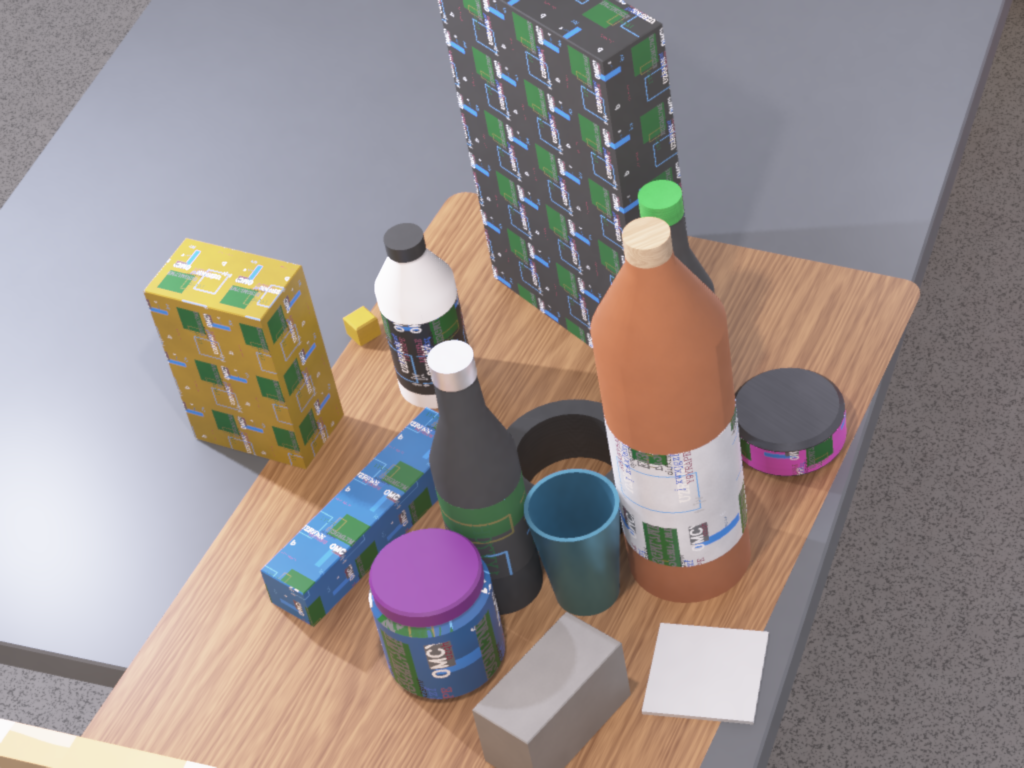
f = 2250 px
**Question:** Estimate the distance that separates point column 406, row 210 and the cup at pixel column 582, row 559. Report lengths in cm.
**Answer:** 49

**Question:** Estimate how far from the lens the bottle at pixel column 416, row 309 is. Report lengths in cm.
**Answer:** 168

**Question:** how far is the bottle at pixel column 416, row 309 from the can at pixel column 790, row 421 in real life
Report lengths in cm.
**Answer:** 29

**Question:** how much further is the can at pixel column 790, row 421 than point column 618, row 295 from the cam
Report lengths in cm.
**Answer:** 22

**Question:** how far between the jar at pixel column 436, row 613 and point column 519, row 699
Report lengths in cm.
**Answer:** 8

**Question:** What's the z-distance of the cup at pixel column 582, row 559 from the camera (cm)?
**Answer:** 154

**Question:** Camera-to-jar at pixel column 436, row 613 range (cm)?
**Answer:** 149

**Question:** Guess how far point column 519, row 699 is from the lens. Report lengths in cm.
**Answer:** 148

